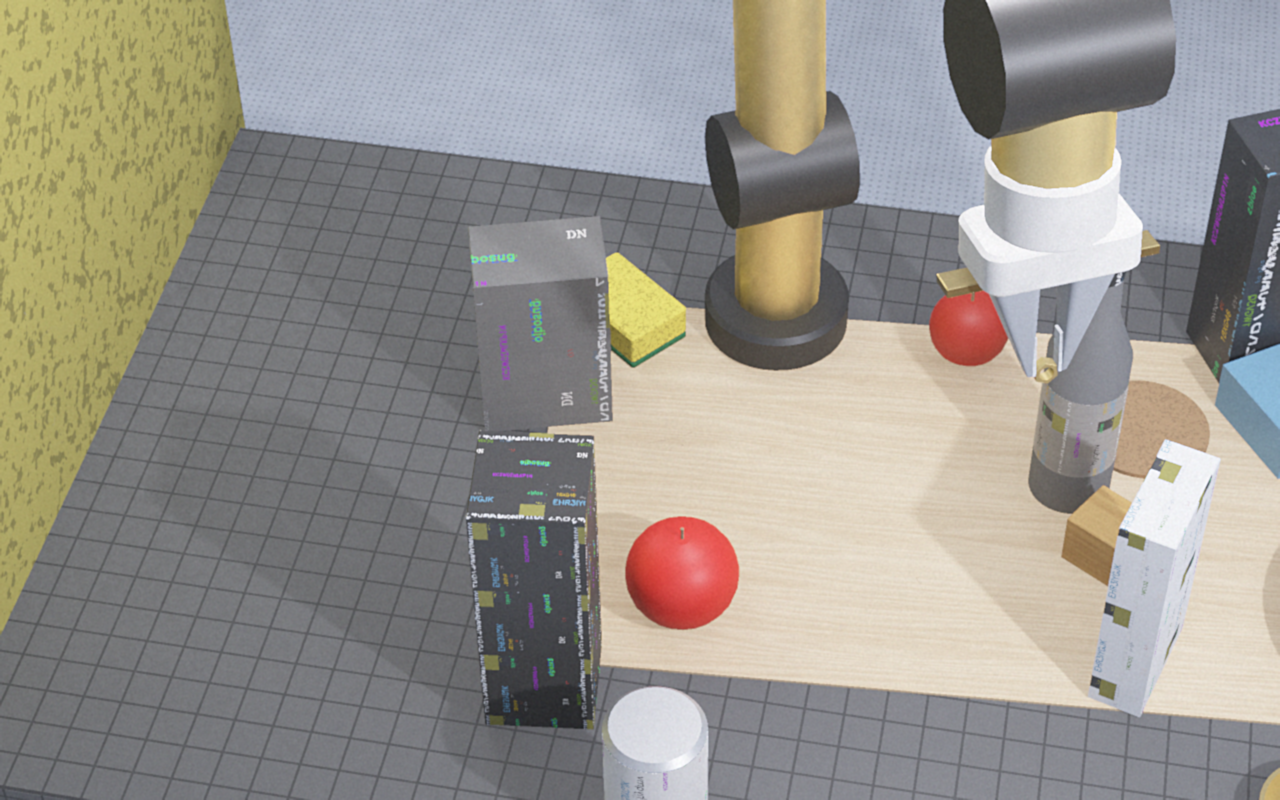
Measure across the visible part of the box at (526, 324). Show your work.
Physical size ~ 9.6 cm
Opposite edges: (476, 329), (609, 318)
Size in pixels = sqrt((609 - 476)**2 + (329 - 318)**2) = 133 px
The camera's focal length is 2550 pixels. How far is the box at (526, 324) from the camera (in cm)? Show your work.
Distance = focal length * physical size / size in pixels = 2550 * 9.6 / 133 = 184.1 cm
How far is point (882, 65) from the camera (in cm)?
354.3
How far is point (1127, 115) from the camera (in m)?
3.461
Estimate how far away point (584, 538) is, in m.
1.585
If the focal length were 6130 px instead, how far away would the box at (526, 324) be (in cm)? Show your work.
Distance = focal length * physical size / size in pixels = 6130 * 9.6 / 133 = 442.5 cm
